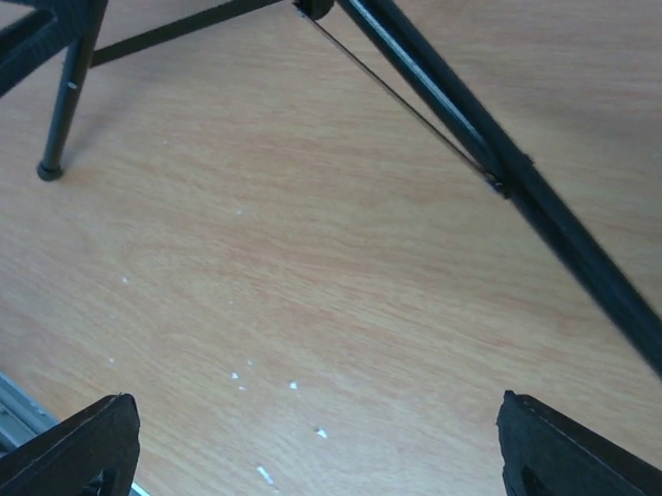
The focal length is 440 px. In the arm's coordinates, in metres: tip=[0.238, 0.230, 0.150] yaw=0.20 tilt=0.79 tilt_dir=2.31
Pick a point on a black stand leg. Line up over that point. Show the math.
Black stand leg: pixel (79, 55)
Spot straight below the gripper: (450, 383)
Gap right in the image ~ -0.194 m
Gap up in the image ~ 0.195 m
Image right, in the arm's axes = (cos(yaw), sin(yaw)) = (cos(0.20), sin(0.20)) = (0.980, 0.199)
Image up, in the arm's axes = (-sin(yaw), cos(yaw)) = (-0.199, 0.980)
Move = gap right * image right + gap up * image up = -0.194 * (0.980, 0.199) + 0.195 * (-0.199, 0.980) = (-0.229, 0.152) m
Goal = tip + move = (0.238, 0.230) + (-0.229, 0.152) = (0.009, 0.382) m
Distance to move = sqrt((-0.229)**2 + 0.152**2) = 0.275 m
Already lined up (within 0.02 m)? 0.275 >= 0.02, so no
